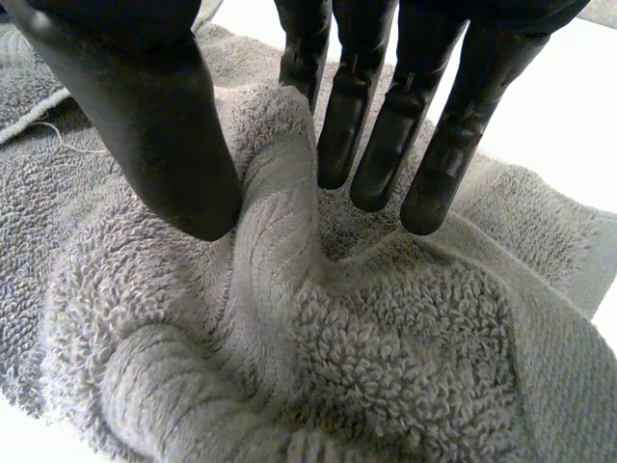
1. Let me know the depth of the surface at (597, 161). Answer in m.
0.345 metres
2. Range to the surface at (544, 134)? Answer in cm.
36.6 centimetres
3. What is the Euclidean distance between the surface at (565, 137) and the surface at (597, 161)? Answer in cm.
3.6 centimetres
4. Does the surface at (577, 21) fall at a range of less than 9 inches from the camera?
no
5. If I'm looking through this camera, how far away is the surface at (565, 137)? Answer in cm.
36.3 centimetres
